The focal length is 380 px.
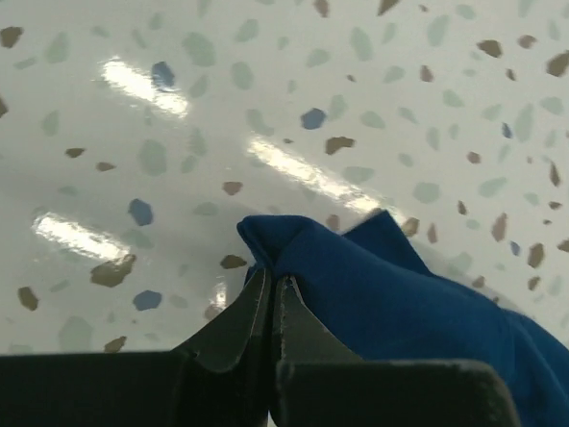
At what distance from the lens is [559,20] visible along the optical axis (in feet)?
0.836

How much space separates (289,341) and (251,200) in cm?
14.9

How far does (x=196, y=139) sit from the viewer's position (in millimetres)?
214

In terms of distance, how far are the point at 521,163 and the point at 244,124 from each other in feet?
0.646

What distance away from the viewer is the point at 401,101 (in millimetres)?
237

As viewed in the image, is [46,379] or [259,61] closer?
[46,379]

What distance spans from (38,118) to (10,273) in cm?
8.4

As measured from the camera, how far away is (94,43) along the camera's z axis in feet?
0.654

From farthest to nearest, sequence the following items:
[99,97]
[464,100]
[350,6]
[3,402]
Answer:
[464,100]
[350,6]
[99,97]
[3,402]

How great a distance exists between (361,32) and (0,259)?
0.790ft

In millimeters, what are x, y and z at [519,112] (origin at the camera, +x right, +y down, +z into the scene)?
(164, -71, 255)

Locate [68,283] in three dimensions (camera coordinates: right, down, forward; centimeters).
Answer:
(-11.9, 3.8, 20.8)

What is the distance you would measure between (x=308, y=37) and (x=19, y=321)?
8.96 inches

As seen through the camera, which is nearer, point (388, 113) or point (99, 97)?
point (99, 97)

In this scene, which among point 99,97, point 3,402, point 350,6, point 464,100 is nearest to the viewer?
point 3,402

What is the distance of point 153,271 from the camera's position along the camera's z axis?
21.7cm

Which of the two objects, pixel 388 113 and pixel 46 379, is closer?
pixel 46 379

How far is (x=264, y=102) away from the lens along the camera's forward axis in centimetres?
22.0

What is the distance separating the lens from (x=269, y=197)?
226mm

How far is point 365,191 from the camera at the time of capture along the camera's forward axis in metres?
0.238

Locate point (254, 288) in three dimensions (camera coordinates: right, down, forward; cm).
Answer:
(-1.0, 2.4, 12.1)

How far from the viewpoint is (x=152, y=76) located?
20.6 cm

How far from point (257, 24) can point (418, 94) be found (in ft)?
0.359
